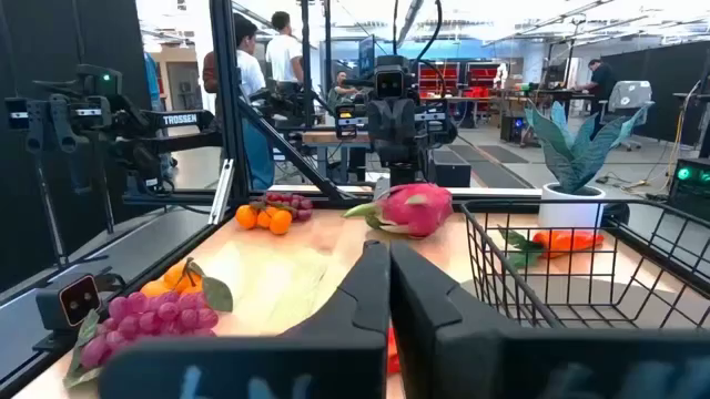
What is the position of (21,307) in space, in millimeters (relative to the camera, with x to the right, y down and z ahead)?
(-1829, 609, 1977)

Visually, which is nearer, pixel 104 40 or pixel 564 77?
pixel 104 40

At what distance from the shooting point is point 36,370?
0.344 meters

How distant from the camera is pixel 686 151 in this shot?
13.502 feet

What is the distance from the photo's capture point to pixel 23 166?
6.973 ft

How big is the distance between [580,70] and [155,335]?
6347 mm

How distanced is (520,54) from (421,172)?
220.28 inches

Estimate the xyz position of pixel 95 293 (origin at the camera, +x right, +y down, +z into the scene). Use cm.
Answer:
(-29.6, 11.0, 41.2)

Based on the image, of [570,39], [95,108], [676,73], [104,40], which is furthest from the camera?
[570,39]

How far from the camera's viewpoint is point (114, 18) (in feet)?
8.083

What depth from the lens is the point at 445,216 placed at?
60.4 cm

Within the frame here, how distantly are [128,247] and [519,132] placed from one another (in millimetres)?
5336

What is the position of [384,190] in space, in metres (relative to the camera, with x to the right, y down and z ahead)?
(0.070, -0.017, 0.787)

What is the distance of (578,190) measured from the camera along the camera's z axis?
633 millimetres

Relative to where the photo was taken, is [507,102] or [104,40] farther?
[507,102]

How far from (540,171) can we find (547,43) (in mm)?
2478

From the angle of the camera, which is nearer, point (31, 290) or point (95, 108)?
point (95, 108)

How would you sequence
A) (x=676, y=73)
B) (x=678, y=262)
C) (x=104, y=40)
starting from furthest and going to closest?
(x=676, y=73)
(x=104, y=40)
(x=678, y=262)

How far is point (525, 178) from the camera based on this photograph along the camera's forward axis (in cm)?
365.4

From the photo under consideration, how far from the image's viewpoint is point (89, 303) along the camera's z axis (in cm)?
40.1

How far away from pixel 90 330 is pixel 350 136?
448mm

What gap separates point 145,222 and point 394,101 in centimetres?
325.9

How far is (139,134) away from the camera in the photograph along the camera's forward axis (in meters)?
0.820
